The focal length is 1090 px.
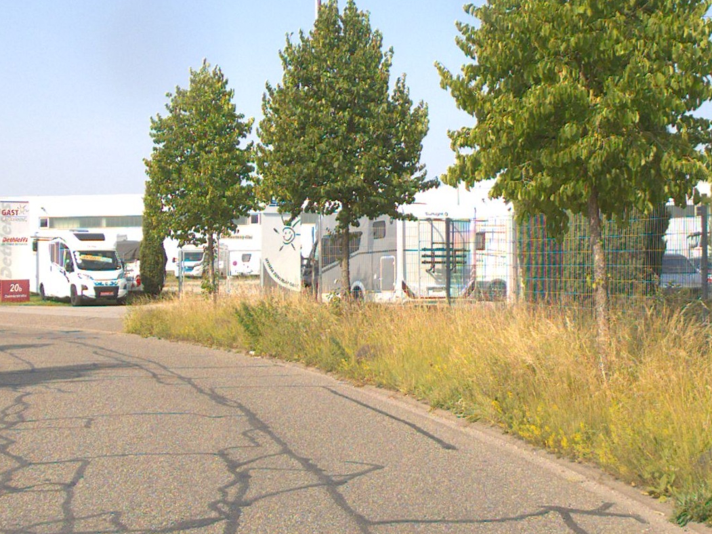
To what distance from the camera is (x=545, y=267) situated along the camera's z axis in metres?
18.9

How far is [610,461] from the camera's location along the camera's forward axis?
7.84 metres

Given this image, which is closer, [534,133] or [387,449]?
[387,449]

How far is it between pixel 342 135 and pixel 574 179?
7129 mm

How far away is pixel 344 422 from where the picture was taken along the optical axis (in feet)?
33.0

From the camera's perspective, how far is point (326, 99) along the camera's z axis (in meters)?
17.2

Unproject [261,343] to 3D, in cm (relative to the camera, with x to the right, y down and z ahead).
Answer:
(-158, 121, 1822)

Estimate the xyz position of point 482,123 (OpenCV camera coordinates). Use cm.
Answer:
(116, -126, 1009)

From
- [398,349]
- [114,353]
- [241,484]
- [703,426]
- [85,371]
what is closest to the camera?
[241,484]

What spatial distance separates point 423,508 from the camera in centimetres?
662

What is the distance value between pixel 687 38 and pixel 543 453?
3.82 meters

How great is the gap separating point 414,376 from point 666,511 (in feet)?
19.9

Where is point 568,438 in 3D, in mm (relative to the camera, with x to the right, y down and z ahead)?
(1616, 1248, 8376)

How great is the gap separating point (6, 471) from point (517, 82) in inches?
227

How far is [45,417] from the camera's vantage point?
406 inches

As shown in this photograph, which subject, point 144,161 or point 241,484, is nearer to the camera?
point 241,484

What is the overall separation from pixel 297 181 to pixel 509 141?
7076 millimetres

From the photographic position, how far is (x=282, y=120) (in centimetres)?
1703

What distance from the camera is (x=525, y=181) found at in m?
10.4

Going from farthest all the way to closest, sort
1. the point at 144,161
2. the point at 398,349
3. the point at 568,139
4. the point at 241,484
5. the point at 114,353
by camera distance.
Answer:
the point at 144,161
the point at 114,353
the point at 398,349
the point at 568,139
the point at 241,484

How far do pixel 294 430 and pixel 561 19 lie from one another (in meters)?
4.24

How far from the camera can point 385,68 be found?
57.9 ft

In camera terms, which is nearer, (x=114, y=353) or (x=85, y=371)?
(x=85, y=371)
